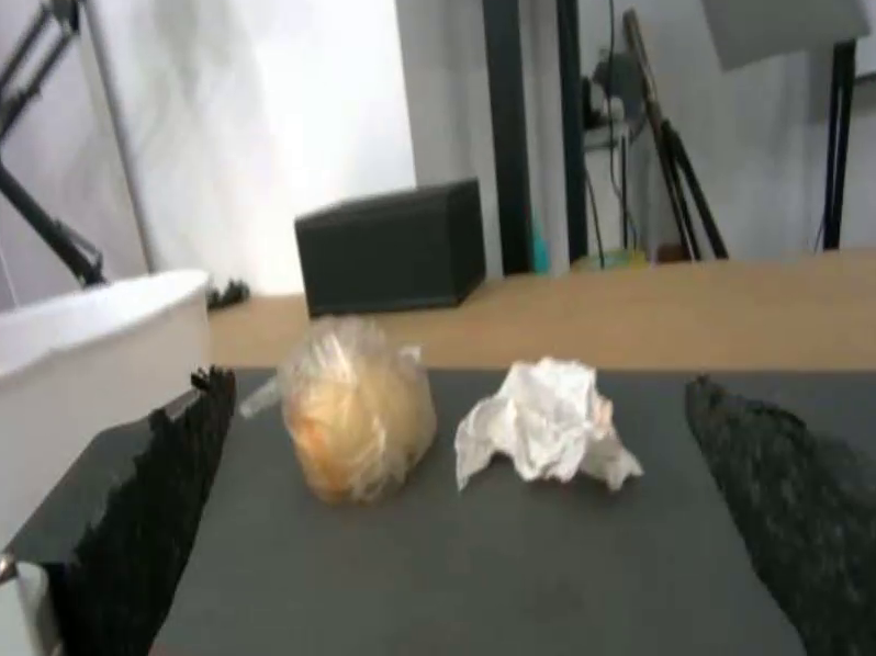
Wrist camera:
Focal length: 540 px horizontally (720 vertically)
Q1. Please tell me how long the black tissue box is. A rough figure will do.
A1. 22 cm.

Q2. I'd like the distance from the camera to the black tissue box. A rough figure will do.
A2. 60 cm.

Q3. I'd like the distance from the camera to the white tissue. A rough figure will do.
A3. 29 cm.

